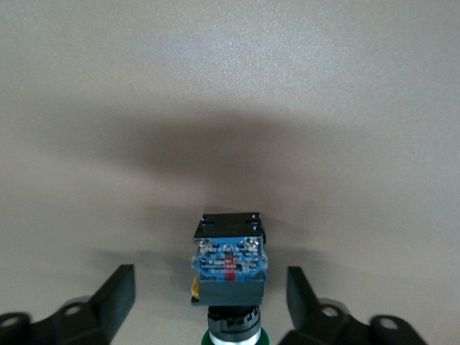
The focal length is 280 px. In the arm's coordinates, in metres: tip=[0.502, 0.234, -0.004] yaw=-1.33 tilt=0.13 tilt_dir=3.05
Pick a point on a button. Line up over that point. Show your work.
Button: at (228, 266)
Where the gripper would land: (213, 274)
Error right in the image ~ 0.011 m
Error up in the image ~ 0.022 m
Image right, in the arm's axes = (cos(yaw), sin(yaw)) = (cos(-1.33), sin(-1.33)) = (0.238, -0.971)
Image up, in the arm's axes = (-sin(yaw), cos(yaw)) = (0.971, 0.238)
Move = error right * image right + error up * image up = 0.011 * (0.238, -0.971) + 0.022 * (0.971, 0.238) = (0.024, -0.005) m
Goal = tip + move = (0.502, 0.234) + (0.024, -0.005) = (0.526, 0.229) m
Length of the move = sqrt(0.024**2 + (-0.005)**2) = 0.025 m
Lined up to begin with (within 0.02 m)? 0.025 >= 0.02, so no
